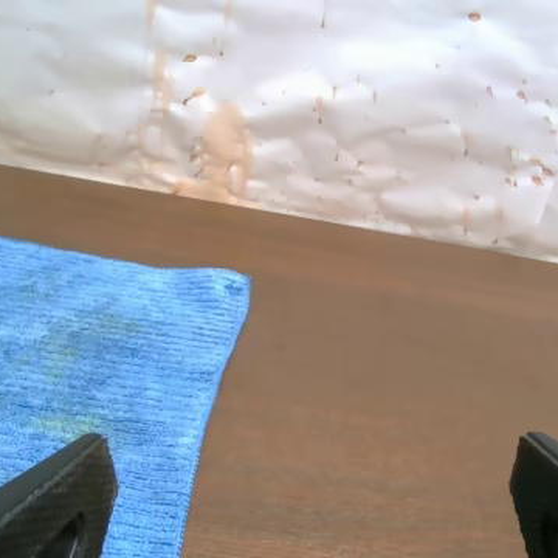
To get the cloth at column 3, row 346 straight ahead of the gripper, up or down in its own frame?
Down.
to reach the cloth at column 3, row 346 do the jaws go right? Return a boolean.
False
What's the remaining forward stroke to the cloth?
20.5 cm forward.
